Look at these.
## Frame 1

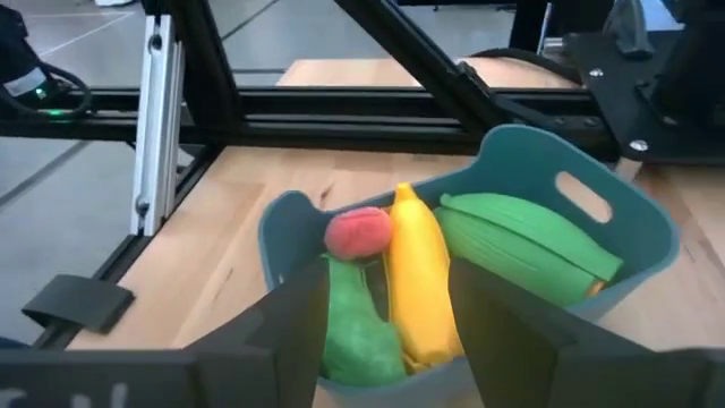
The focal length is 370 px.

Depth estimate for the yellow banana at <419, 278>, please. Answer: approx. 15.5 centimetres
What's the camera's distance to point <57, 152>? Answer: approx. 187.7 centimetres
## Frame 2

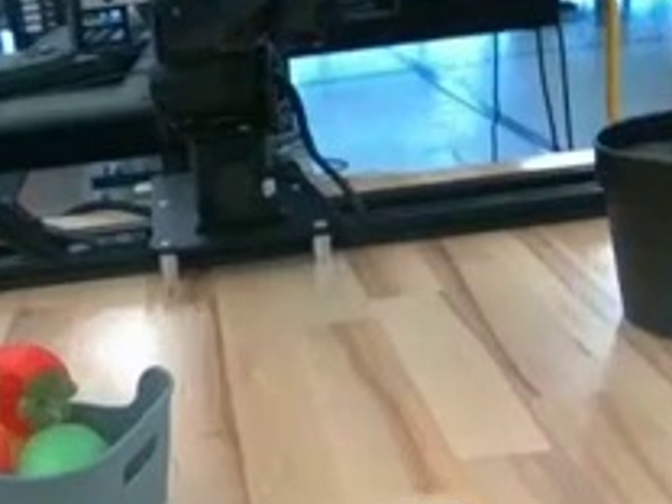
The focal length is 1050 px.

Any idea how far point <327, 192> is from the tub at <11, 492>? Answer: approx. 48.8 centimetres
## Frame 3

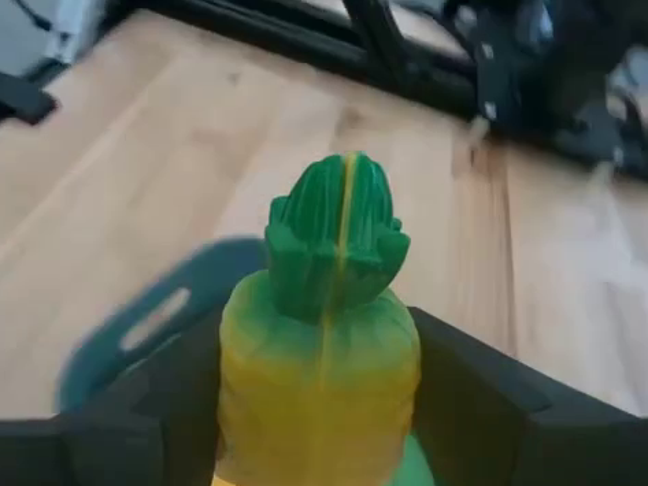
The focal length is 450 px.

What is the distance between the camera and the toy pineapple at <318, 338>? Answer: approx. 7.8 centimetres
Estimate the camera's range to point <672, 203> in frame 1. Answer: approx. 22.5 centimetres
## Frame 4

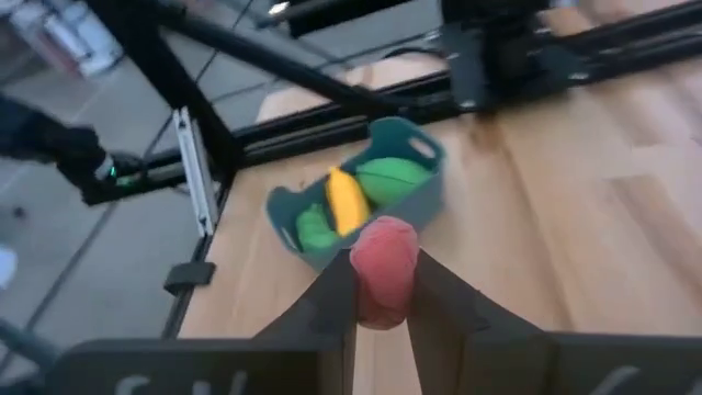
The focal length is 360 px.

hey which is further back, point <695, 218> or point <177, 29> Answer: point <177, 29>
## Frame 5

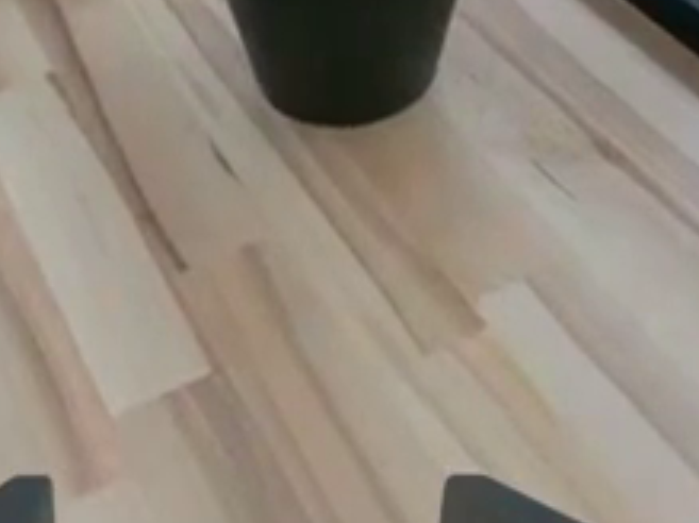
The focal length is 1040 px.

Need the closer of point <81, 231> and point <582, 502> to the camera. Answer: point <582, 502>
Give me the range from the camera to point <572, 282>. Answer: approx. 40.3 centimetres
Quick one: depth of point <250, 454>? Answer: approx. 35.7 centimetres
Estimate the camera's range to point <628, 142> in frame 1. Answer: approx. 23.3 centimetres
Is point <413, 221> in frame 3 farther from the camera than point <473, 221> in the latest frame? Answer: no
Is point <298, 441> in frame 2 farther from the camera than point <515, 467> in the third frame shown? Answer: yes
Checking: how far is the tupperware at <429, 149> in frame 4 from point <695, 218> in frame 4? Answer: approx. 19.8 centimetres
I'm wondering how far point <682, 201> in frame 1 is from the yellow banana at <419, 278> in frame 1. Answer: approx. 19.2 centimetres
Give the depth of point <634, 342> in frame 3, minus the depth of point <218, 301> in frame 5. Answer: -11.4 centimetres
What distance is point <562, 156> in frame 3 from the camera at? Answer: approx. 39.3 centimetres
